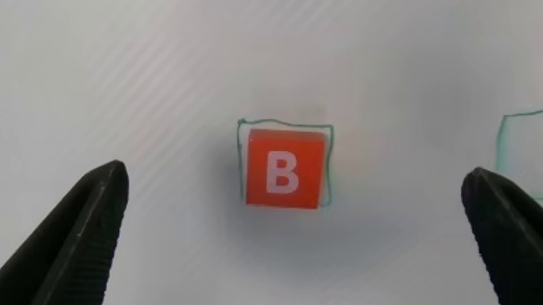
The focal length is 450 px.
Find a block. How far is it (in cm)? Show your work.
Position in the image: (285, 151)
Endpoints: (283, 207), (287, 131)
Size in the image = sqrt((287 - 283)**2 + (207 - 131)**2) = 76 px
Actual size ~ 3.1 cm
Distance from the camera = focal length * actual size / size in the image = 450 * 3.1 / 76 = 18.4 cm
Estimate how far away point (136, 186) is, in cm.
19.8
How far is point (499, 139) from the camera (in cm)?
18.6
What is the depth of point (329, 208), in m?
0.199
